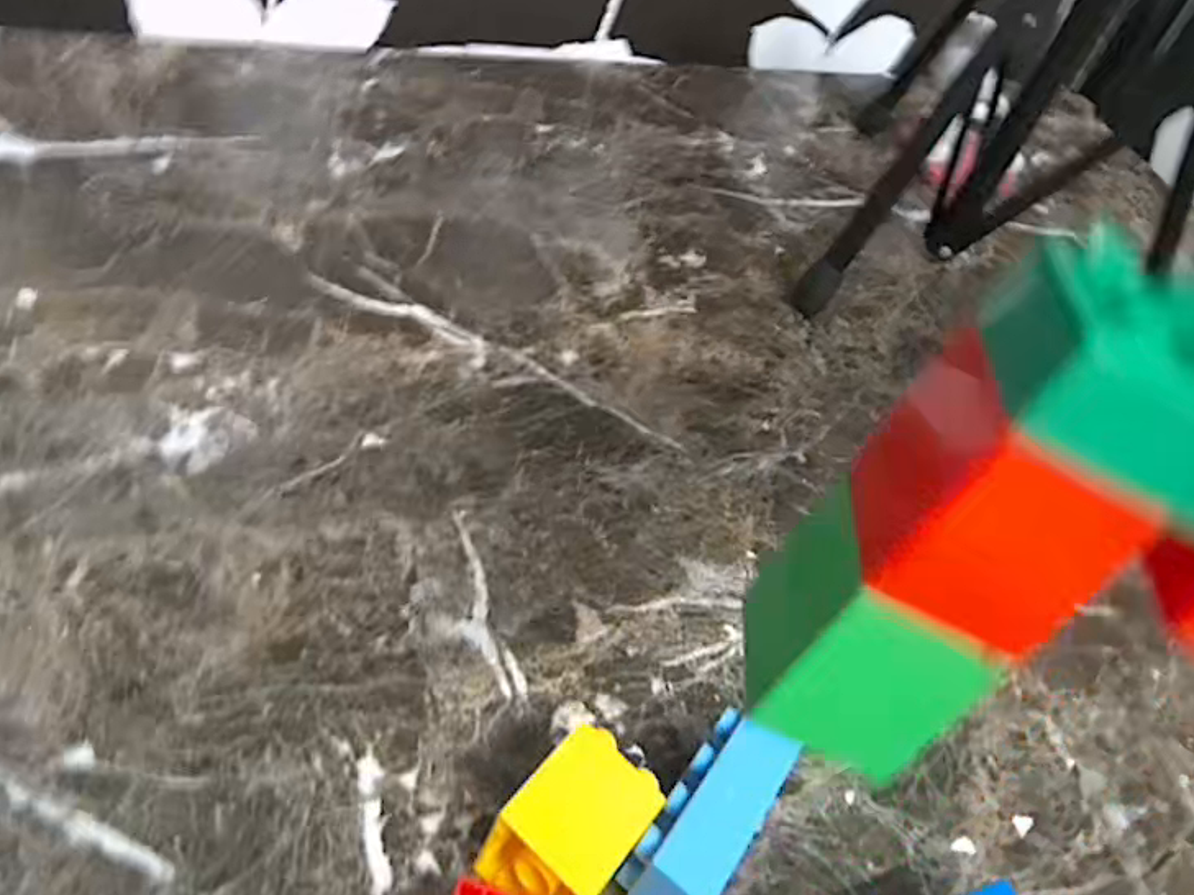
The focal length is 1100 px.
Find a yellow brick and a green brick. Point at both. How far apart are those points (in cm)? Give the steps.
Yellow brick: pixel (579, 813), depth ≈ 30.0 cm
Green brick: pixel (863, 677), depth ≈ 19.5 cm
Gap across the image ≈ 8.3 cm
Depth gap = 30.0 - 19.5 = 10.5 cm
Distance = √(gap across the image² + depth gap²) = √(8.3² + 10.5²) = 13.4 cm
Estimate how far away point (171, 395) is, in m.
0.396
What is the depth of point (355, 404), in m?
0.419
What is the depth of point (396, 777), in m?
0.325
